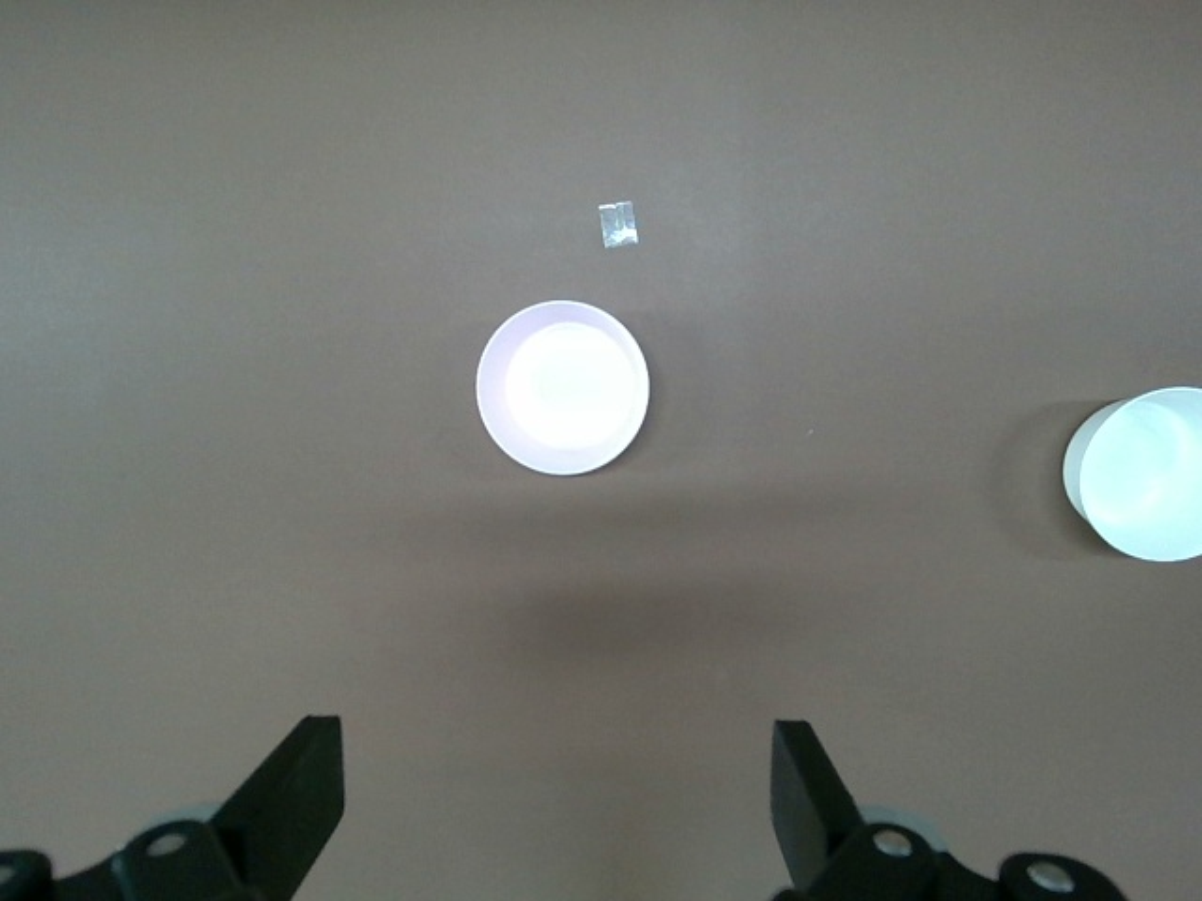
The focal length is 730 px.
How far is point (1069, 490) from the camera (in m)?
0.526
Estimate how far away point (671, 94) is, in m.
0.507
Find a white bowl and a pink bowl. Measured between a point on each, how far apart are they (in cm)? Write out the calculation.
White bowl: at (1140, 475), depth ≈ 52.6 cm
Pink bowl: at (566, 389), depth ≈ 53.9 cm
Offset in the image plane ≈ 42.4 cm
Depth offset = 53.9 − 52.6 = 1.3 cm
Total distance = √(offset in the image plane² + depth offset²) = √(42.4² + 1.3²) = 42.4 cm
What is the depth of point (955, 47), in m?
0.491
